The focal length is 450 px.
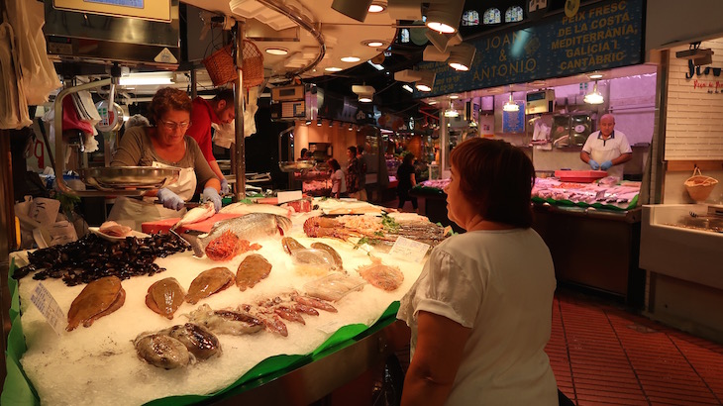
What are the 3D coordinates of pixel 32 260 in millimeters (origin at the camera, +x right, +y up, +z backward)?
(-1595, -281, -2162)

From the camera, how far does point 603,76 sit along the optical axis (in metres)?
6.99

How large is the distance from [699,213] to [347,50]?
4533 millimetres

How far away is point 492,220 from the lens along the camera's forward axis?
1.53 meters

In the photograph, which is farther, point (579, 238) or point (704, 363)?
point (579, 238)

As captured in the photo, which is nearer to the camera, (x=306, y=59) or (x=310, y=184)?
(x=306, y=59)

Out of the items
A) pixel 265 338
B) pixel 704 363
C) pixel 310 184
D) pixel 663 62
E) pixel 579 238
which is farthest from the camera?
pixel 310 184

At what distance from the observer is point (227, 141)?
5.94 meters

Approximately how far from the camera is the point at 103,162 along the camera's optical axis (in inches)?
354

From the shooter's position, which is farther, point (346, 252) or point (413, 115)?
point (413, 115)

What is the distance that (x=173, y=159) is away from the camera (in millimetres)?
3920

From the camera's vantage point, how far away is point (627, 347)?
177 inches

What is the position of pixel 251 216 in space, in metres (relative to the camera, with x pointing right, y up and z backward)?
(-0.70, -0.08, -2.82)

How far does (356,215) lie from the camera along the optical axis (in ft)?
12.5

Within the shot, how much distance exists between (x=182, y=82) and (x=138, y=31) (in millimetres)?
7482

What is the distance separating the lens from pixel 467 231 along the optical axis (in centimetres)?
163

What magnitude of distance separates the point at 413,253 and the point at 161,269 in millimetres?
1372

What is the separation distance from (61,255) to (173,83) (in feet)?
27.6

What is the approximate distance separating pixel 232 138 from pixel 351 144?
15333 mm

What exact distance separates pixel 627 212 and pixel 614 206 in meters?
0.24

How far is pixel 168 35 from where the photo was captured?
2.79 metres

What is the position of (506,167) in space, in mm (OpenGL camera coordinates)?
(479, 116, -1475)

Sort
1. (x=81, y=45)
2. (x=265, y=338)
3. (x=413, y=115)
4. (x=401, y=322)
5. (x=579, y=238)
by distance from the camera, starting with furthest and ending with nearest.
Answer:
1. (x=413, y=115)
2. (x=579, y=238)
3. (x=81, y=45)
4. (x=401, y=322)
5. (x=265, y=338)
